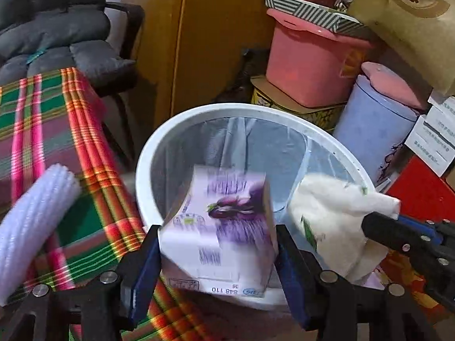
1. If the lilac ribbed roll were pushed directly away from the centre of the photo, which way would it move in the image, right or left?
Left.
2. Suppose the lilac ribbed roll moved straight down the image without any sideways drift. Would it end up in the left half of the frame?
Yes.
3. After spinning the image half a turn, is the pink tub at 313,64 on the left-hand side?
Yes.
